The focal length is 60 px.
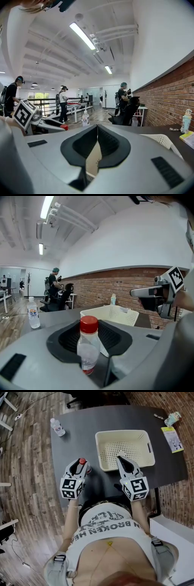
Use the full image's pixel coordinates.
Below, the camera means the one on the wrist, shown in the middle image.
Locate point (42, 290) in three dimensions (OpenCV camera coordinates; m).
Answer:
(-3.956, -0.173, 3.065)

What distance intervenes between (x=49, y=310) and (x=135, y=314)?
1474 millimetres

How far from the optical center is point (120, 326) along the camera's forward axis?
77mm

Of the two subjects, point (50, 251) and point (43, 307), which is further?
point (50, 251)

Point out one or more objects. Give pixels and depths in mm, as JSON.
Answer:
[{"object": "basket", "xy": [111, 314], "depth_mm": 532}, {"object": "red cap", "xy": [89, 324], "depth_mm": 96}]

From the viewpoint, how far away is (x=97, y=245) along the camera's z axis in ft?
3.875

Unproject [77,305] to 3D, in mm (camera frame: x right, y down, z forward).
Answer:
(-659, 448, 1897)

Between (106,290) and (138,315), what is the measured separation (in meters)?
0.723

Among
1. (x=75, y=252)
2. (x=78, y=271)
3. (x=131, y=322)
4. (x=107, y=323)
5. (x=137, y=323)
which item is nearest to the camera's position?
(x=107, y=323)

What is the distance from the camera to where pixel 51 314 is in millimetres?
439

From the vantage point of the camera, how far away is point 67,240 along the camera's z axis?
1907mm

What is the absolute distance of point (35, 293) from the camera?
8.727ft

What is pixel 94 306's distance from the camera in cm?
87.9

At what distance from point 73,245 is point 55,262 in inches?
103.42

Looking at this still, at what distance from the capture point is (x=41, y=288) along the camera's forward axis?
3.031 meters

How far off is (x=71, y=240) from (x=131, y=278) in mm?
2981

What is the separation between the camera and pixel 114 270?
3.570ft
